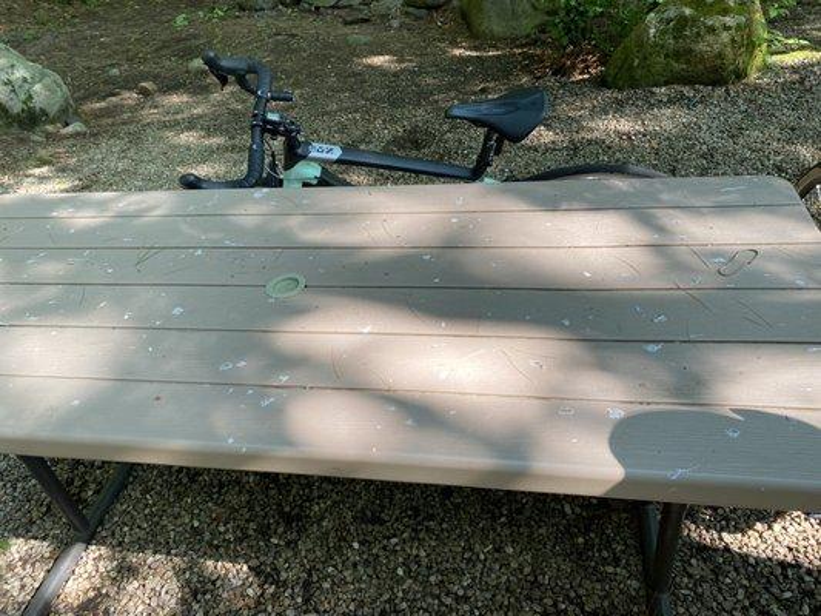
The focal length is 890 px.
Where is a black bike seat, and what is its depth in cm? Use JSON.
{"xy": [506, 113], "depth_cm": 229.1}
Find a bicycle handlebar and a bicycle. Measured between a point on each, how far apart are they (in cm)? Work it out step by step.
Bicycle handlebar: pixel (256, 116), depth ≈ 223.2 cm
Bicycle: pixel (314, 157), depth ≈ 236.7 cm
Gap in the image plane ≈ 15.6 cm
Depth gap = 236.7 - 223.2 = 13.5 cm
Distance = sqrt(gap in the image plane^2 + depth gap^2) = sqrt(15.6^2 + 13.5^2) = 20.6 cm
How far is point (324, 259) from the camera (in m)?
1.85
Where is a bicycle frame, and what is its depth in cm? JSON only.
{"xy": [338, 154], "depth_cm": 235.5}
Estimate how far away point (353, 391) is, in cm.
153.7
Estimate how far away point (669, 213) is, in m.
1.84
